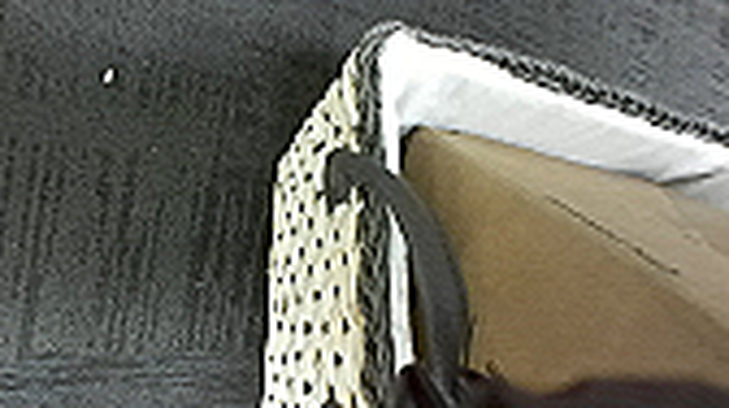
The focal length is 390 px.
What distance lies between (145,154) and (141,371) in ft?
0.603

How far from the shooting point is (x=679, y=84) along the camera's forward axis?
0.625 m

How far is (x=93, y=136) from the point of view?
0.302m

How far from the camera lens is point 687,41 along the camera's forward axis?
2.043ft

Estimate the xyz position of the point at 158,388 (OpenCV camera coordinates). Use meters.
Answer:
(-0.175, 0.151, 0.337)

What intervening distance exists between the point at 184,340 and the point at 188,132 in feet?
0.597

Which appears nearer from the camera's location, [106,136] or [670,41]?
[106,136]

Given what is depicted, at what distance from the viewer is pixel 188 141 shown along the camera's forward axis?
33.0 cm

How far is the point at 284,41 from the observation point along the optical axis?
14.06 inches

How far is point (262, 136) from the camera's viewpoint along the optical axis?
35.6cm

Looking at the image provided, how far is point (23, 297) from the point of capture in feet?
0.958

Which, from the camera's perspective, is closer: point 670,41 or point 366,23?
point 366,23

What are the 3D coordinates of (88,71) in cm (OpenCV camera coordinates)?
(-20.8, -11.0, 29.7)

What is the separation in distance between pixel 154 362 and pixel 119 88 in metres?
0.229

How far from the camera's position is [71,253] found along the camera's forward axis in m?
0.302

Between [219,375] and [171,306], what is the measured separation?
0.080m

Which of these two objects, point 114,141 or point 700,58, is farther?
point 700,58
